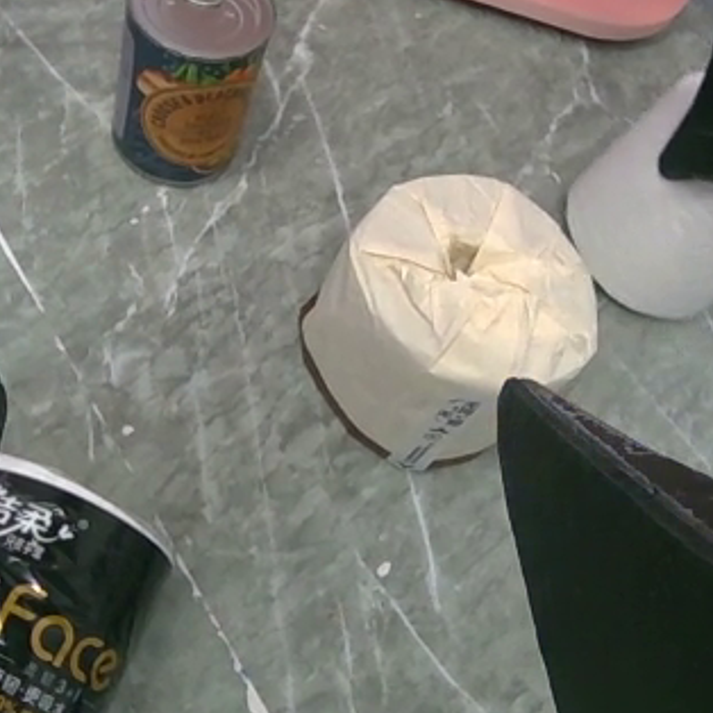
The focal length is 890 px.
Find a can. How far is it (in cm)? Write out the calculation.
Position in the image: (200, 12)
Edge pixels: (120, 61), (258, 75)
Size in the image = √((258 - 120)² + (75 - 61)²) = 139 px
True size ≈ 6.9 cm
Distance = focal length × true size / size in the image = 890 × 6.9 / 139 = 44.2 cm
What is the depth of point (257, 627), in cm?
40.6
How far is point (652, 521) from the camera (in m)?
0.087
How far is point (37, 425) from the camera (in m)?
0.427
